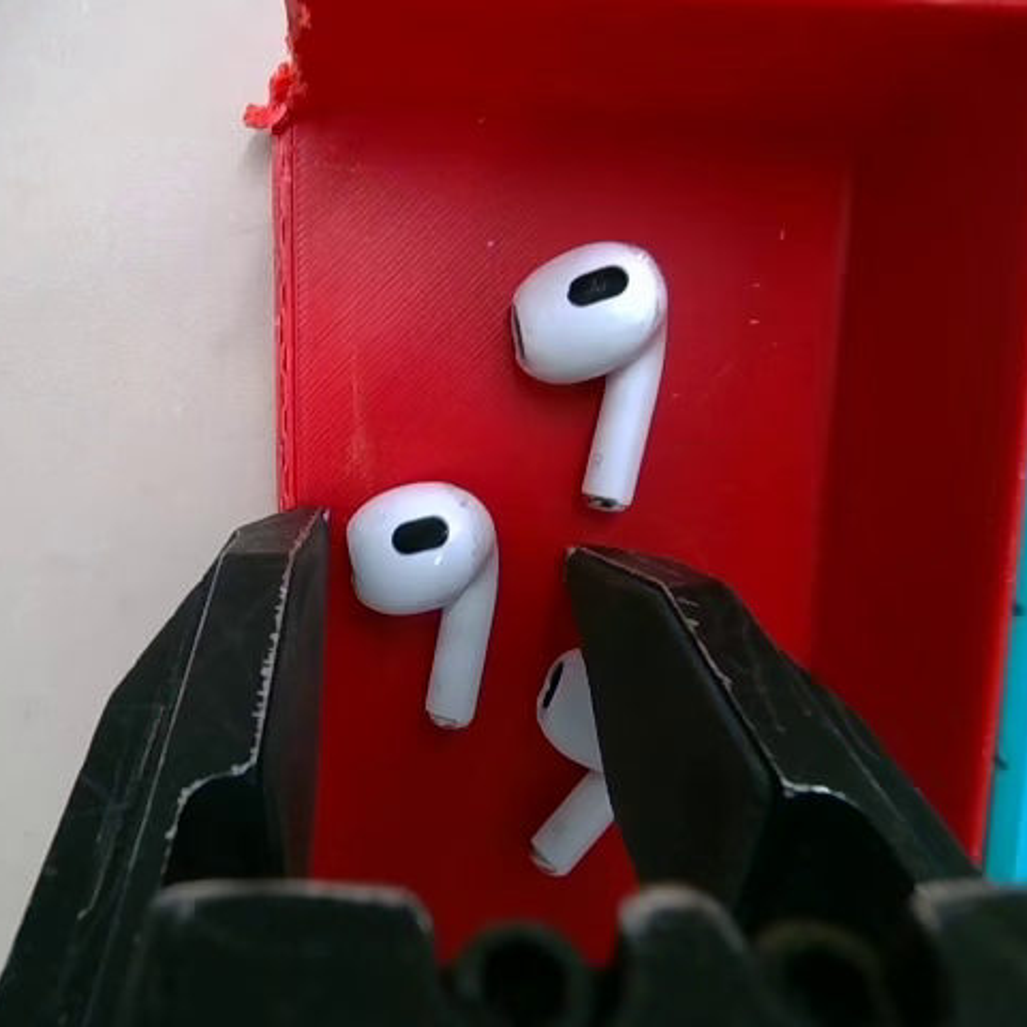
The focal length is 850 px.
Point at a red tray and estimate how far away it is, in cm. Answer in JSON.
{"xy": [835, 172], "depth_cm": 10.0}
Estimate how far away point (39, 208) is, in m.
0.100
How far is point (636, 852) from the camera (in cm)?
8.6
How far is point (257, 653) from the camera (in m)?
0.068
